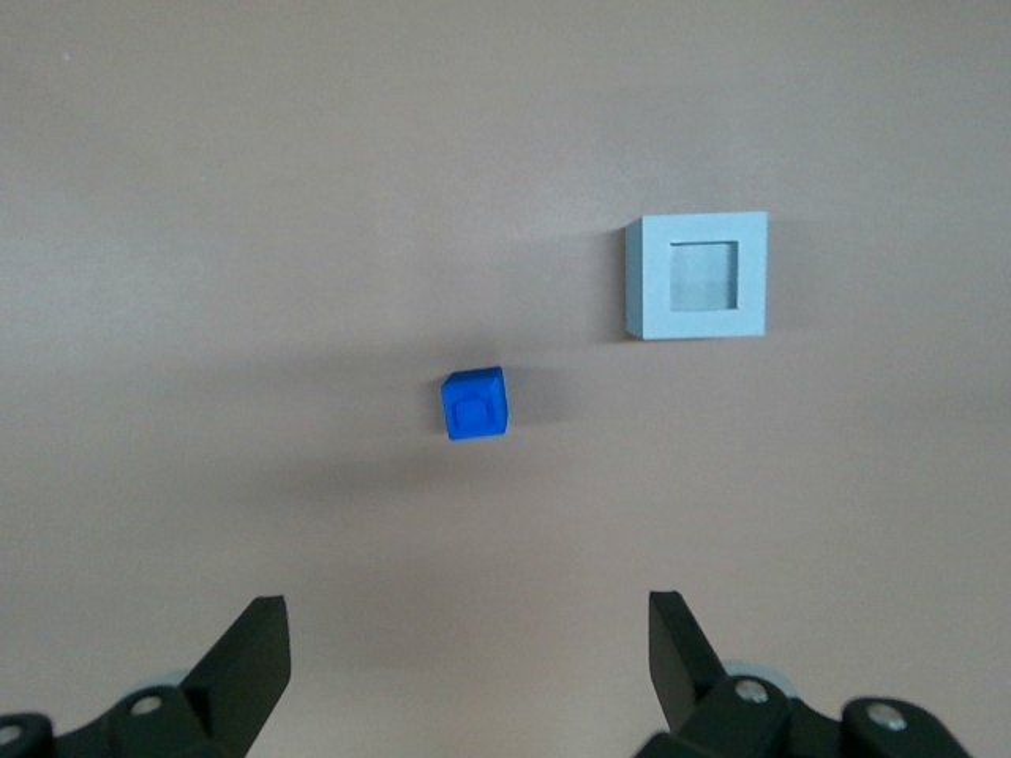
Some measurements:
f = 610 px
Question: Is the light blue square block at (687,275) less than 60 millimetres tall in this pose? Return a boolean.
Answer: False

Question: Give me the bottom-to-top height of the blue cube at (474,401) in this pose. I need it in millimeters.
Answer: 79 millimetres

